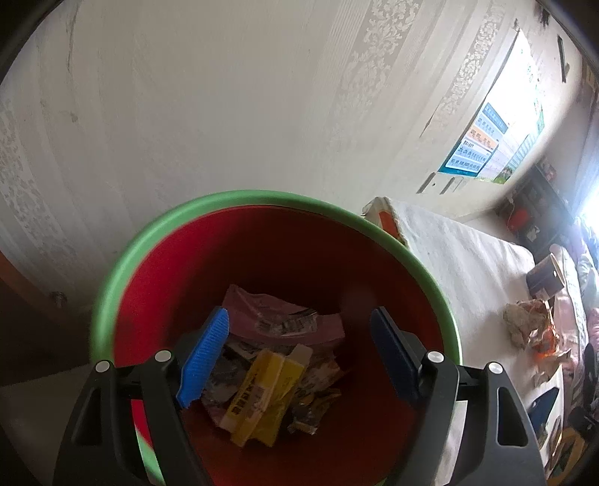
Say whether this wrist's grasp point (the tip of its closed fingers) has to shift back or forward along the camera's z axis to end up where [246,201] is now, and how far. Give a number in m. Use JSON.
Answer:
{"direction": "forward", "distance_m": 0.038}

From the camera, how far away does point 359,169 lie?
16.66 inches

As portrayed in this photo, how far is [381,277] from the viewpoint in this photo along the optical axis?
0.186 meters

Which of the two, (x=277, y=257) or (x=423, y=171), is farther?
(x=423, y=171)

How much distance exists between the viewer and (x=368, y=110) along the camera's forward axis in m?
0.305

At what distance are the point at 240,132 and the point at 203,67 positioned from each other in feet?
0.347

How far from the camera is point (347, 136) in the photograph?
0.340m

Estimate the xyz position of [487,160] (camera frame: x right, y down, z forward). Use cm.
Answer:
(78.2, -37.8, 65.9)

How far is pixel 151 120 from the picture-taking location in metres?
0.189

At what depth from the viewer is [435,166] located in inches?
21.10

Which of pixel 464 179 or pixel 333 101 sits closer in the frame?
pixel 333 101

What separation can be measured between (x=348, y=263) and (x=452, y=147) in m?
0.560

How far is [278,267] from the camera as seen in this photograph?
22.1 centimetres

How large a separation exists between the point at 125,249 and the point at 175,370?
3.27 inches

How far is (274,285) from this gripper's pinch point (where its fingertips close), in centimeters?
10.8

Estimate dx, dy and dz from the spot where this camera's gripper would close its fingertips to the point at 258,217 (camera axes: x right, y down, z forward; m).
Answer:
(-0.033, -0.062, 0.051)

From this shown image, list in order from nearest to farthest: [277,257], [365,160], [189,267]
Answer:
[189,267] < [277,257] < [365,160]

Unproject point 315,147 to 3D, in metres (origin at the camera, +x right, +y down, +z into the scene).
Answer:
(0.025, -0.164, 0.337)

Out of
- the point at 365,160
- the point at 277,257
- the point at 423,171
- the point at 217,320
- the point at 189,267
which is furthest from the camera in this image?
the point at 423,171

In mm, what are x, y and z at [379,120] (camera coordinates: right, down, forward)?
(135, -225, 332)

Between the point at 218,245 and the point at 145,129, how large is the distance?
176mm

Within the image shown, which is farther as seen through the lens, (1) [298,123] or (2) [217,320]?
(1) [298,123]

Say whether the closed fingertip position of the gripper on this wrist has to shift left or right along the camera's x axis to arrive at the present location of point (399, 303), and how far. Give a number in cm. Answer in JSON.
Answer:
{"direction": "right", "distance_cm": 8.3}

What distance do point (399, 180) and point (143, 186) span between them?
540mm

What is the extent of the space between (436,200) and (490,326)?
2.174 feet

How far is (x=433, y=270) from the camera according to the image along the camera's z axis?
21.9 cm

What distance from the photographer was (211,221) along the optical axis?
0.522ft
